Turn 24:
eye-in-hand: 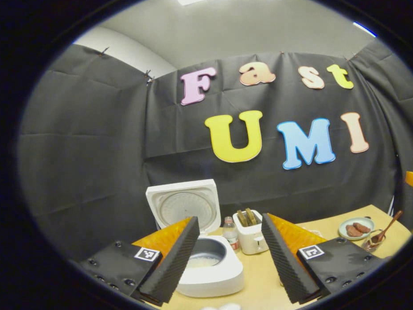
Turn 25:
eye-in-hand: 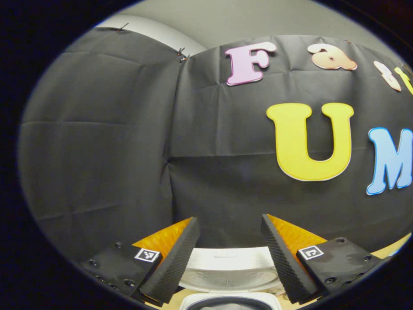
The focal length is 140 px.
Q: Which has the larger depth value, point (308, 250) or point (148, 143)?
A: point (148, 143)
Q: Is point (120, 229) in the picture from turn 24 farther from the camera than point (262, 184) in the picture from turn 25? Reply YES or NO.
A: YES
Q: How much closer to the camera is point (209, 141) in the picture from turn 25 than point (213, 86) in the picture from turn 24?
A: 28.1 cm
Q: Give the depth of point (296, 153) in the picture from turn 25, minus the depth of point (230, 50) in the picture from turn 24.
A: -162.5 cm
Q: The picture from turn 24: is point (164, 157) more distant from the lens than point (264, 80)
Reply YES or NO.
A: YES
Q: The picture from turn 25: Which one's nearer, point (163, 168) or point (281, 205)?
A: point (281, 205)
